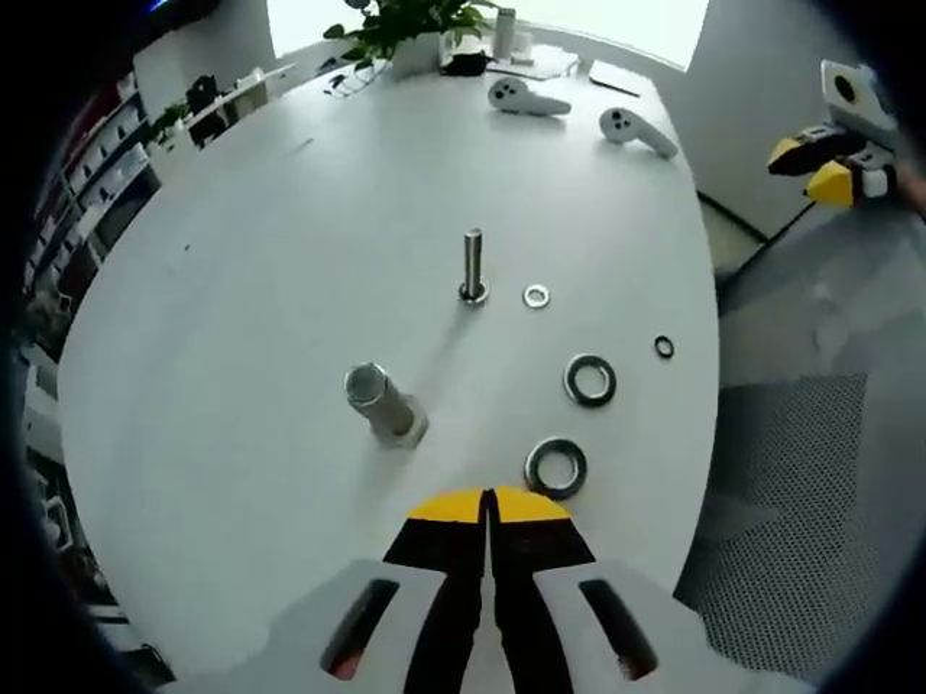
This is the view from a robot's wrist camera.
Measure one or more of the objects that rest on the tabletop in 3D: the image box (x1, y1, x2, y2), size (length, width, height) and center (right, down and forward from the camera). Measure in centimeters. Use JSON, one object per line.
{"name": "thin silver bolt", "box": [464, 228, 482, 299], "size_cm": [0.9, 0.9, 6.0], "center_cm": [0.5, -4.5, 18.3]}
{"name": "large silver bolt", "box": [459, 228, 489, 305], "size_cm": [1.8, 1.2, 6.0], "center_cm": [0.7, -4.7, 18.4]}

